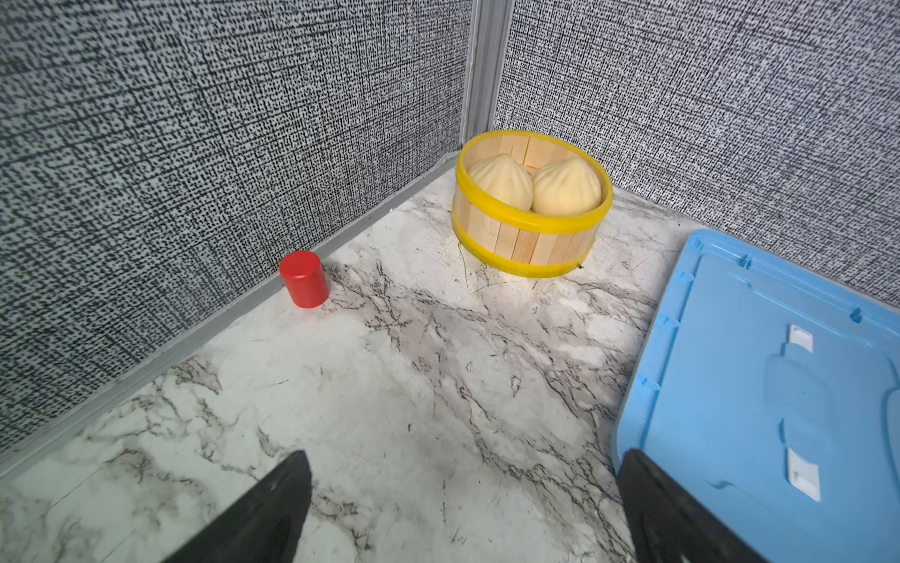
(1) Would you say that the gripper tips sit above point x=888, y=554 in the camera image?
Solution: Yes.
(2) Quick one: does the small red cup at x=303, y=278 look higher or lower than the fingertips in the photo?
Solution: Higher.
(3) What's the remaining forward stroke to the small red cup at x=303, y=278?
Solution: 16.0 centimeters.
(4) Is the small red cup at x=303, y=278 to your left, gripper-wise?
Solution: Yes.
